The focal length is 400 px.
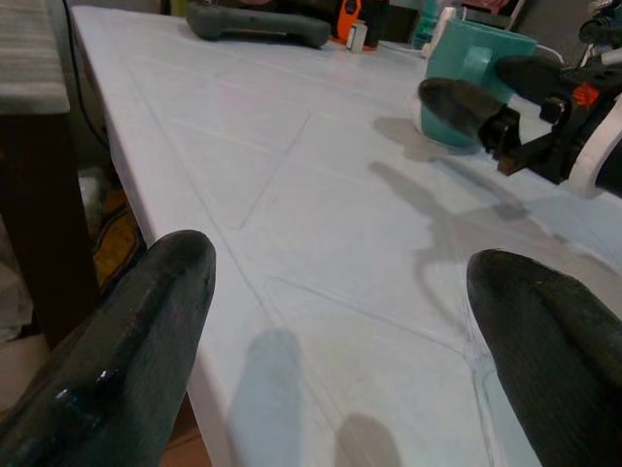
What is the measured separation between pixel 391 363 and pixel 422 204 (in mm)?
130

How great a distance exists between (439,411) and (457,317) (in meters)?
0.051

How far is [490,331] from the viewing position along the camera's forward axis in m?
0.090

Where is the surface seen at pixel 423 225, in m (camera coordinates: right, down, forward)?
(0.064, -0.005, 0.234)

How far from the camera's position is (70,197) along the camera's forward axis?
13.53 inches

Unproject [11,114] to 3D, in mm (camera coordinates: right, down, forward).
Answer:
(-217, -86, 282)

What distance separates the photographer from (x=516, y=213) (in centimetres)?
27.0

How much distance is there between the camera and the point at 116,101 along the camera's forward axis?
0.295 meters

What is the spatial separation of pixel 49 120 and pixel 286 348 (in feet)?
0.897

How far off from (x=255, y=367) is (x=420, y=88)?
0.213m

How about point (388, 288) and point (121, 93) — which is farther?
point (121, 93)

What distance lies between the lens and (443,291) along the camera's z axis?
7.46 inches

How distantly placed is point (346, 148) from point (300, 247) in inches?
5.28

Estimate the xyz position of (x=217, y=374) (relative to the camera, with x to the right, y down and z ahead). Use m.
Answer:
(-0.032, 0.046, 0.131)

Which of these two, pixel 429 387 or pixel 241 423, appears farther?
pixel 429 387

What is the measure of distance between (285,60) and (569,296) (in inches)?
19.04

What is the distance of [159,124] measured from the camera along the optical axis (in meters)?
0.277

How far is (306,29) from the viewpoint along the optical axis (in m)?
0.572

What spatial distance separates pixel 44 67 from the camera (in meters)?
0.324

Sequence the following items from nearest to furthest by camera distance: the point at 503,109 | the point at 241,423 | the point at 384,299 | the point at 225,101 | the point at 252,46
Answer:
the point at 241,423
the point at 384,299
the point at 503,109
the point at 225,101
the point at 252,46

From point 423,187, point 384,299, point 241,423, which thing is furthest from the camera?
point 423,187

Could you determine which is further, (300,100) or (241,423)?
(300,100)

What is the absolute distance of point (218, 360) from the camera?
13.6cm
